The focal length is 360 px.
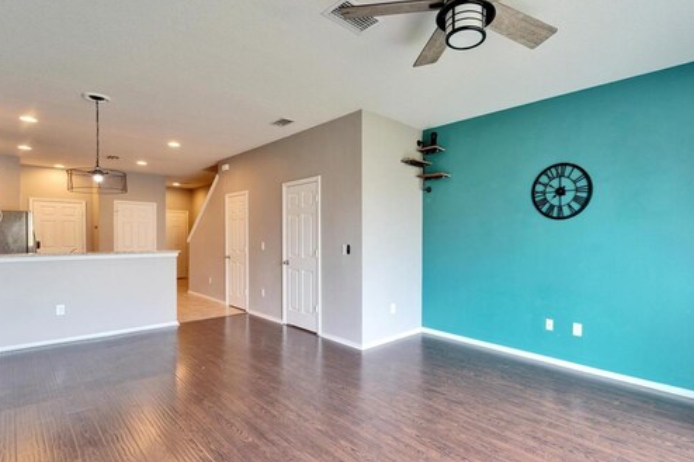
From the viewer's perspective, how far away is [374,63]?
3089 millimetres

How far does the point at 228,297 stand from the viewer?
7.05m

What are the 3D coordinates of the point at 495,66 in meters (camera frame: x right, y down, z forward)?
(1.28, -1.40, 3.01)

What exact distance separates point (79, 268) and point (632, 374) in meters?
6.32

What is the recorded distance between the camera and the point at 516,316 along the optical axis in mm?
3867

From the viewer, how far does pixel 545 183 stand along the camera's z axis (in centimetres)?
367

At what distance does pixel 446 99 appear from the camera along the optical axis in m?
3.81

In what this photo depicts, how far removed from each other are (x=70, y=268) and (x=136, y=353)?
1493 mm

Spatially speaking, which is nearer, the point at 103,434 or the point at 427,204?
the point at 103,434

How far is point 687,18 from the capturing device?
2.22 m

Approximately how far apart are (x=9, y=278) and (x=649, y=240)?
673cm

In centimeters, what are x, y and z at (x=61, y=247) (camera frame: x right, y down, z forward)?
(-588, 37, 829)

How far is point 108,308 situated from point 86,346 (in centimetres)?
58

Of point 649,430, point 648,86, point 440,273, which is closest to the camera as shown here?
point 649,430

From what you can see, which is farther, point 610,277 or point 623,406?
point 610,277

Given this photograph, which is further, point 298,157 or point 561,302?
point 298,157

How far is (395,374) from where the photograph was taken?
11.4 feet

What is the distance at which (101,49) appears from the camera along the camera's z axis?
10.1 feet

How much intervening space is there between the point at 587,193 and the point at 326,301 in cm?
324

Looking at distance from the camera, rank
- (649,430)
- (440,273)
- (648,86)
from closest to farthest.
1. (649,430)
2. (648,86)
3. (440,273)

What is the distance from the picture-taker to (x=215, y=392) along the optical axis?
320 centimetres

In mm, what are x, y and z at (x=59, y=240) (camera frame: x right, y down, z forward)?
(-5915, 220, 8306)

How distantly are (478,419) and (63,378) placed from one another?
375cm
